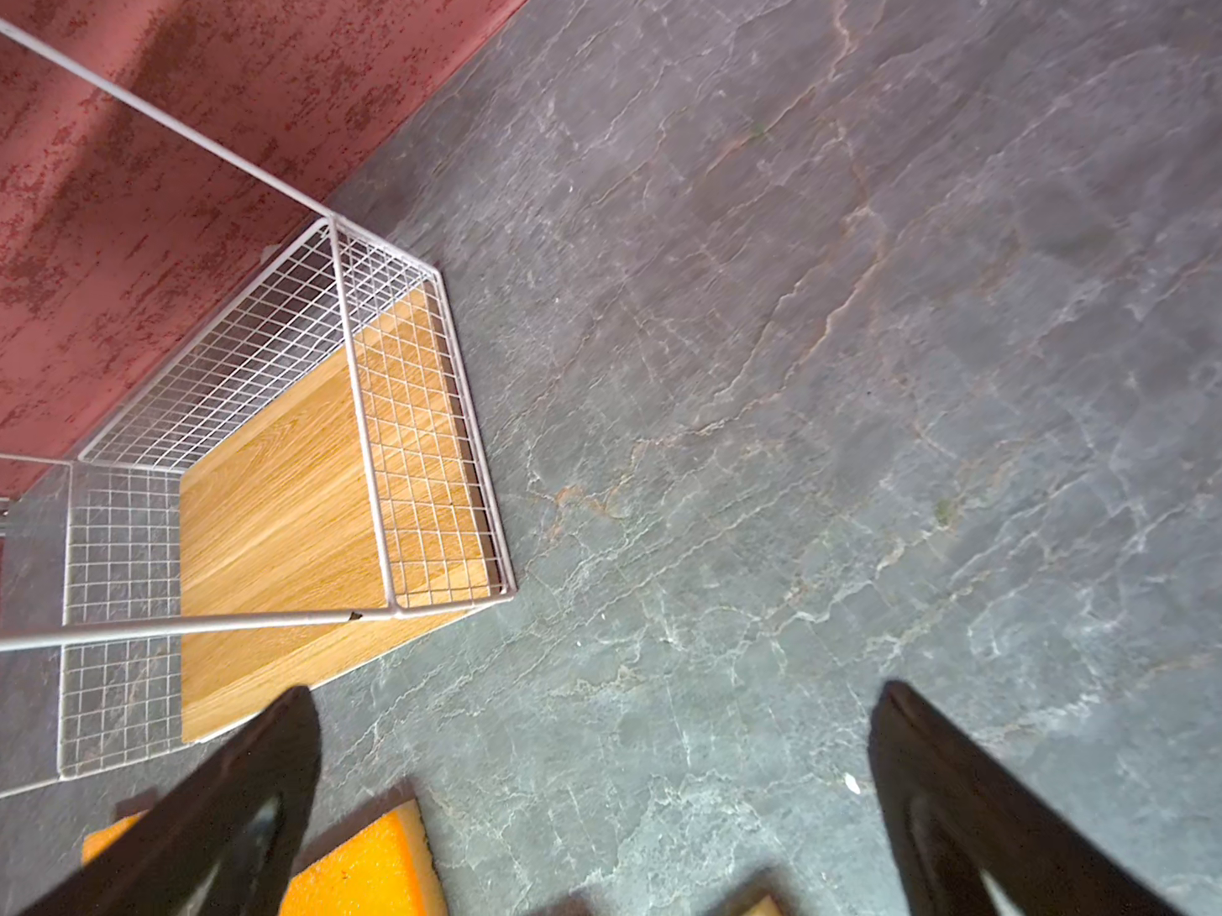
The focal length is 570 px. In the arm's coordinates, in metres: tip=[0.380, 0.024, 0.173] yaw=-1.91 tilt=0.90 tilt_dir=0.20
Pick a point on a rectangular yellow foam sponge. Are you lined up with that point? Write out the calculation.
Rectangular yellow foam sponge: at (374, 876)
Spot straight below the gripper: (800, 629)
Offset right in the image ≈ -0.210 m
Offset up in the image ≈ -0.117 m
Image right, in the arm's axes = (cos(yaw), sin(yaw)) = (cos(-1.91), sin(-1.91)) = (-0.333, -0.943)
Image up, in the arm's axes = (-sin(yaw), cos(yaw)) = (0.943, -0.333)
Move = offset right × image right + offset up × image up = -0.210 × (-0.333, -0.943) + (-0.117) × (0.943, -0.333) = (-0.040, 0.237) m
Target = tip + move = (0.380, 0.024) + (-0.040, 0.237) = (0.340, 0.261) m
Length of the move = √((-0.040)² + 0.237²) = 0.240 m
Lined up (within 0.02 m)? 0.240 ≥ 0.02, so no
